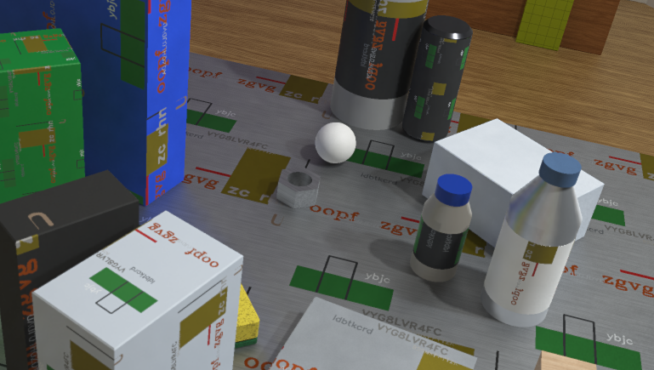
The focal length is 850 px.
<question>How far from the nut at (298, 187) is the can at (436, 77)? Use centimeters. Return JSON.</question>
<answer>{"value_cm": 20.6}</answer>
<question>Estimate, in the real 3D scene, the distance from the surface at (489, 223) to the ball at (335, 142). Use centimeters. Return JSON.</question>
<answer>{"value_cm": 17.6}</answer>
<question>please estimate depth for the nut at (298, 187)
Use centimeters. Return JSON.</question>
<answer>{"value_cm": 81.4}</answer>
